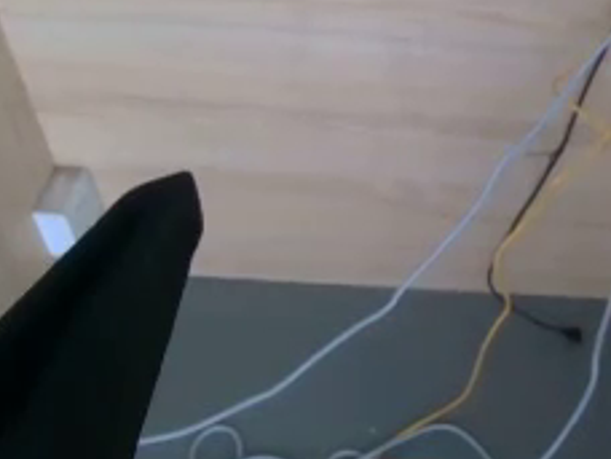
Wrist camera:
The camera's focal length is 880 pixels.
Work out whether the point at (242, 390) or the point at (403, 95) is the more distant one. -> The point at (242, 390) lies farther out.
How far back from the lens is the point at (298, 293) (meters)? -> 1.193m or so.
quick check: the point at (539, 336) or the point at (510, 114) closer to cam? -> That would be the point at (510, 114).
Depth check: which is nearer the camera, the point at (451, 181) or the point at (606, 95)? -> The point at (606, 95) is closer.
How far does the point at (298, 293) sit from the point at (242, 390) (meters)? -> Somewhere around 0.147m.
